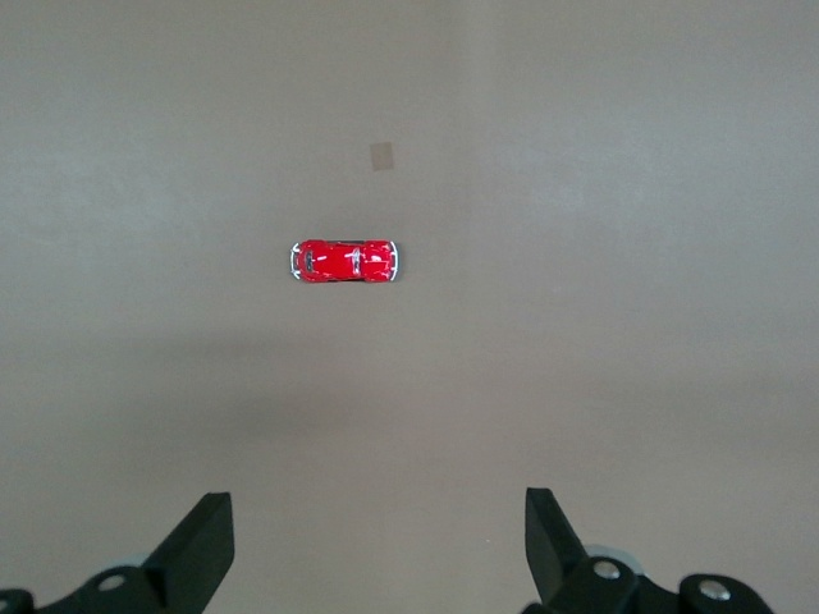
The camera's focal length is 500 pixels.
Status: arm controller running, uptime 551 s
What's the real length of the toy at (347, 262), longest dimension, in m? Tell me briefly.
Best guess, 0.119 m.
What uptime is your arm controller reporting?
The arm controller reports an uptime of 551 s.
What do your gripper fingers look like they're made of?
Black plastic or painted metal
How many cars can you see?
I can see one car.
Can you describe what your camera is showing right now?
A small red toy car sits on a plain greyish-beige surface, with two black gripper fingers at the bottom of the view.
